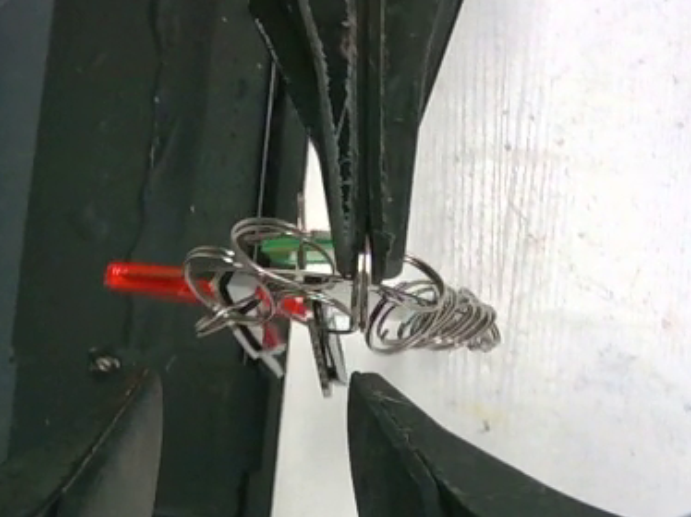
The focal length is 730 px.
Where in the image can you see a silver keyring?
(396, 285)

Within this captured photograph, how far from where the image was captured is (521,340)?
1.282ft

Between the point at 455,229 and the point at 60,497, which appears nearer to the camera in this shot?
the point at 60,497

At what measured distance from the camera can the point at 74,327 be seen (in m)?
0.395

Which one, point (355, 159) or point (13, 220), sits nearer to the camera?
point (355, 159)

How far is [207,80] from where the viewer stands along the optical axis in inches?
16.29

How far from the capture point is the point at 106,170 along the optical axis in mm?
408

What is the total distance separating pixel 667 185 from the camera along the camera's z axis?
0.401 m

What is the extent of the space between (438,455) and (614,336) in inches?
12.54

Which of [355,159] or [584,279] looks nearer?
[355,159]

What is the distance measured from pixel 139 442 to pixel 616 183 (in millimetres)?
339

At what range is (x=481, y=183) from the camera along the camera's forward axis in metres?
0.403

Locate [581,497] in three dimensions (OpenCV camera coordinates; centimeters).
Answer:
(12.0, 12.3, 37.9)

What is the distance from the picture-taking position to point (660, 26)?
41.3 centimetres

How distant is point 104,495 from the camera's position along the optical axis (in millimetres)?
92

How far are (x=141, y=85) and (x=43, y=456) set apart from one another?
1.156 ft

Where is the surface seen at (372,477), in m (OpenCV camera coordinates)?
(0.004, 0.035, 0.117)

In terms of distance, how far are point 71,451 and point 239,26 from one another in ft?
1.185
